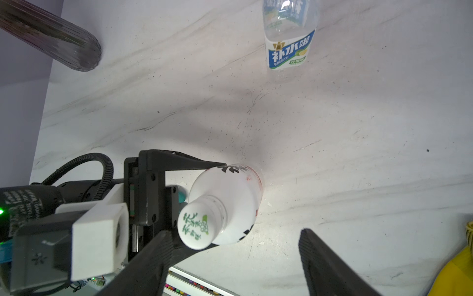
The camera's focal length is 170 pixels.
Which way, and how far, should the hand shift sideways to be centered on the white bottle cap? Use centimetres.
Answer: Left by 2.3 cm.
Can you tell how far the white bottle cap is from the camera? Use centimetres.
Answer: 11.7 cm.
